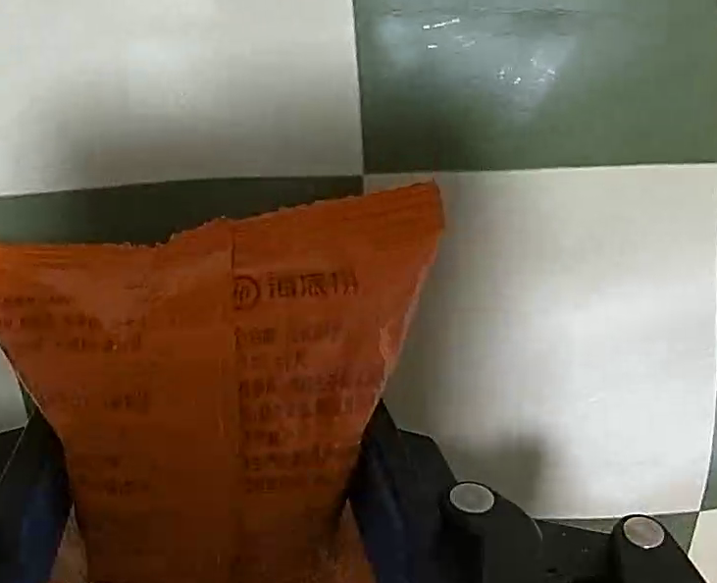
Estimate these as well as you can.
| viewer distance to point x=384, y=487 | 8.5 centimetres |
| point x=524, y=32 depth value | 11.1 centimetres |
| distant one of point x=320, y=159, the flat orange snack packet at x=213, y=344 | point x=320, y=159 |
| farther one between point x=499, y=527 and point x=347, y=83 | point x=347, y=83 |
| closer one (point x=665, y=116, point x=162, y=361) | point x=162, y=361 |
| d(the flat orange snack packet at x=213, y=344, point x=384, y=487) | 3.2 centimetres |
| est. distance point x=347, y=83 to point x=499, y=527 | 8.4 centimetres |
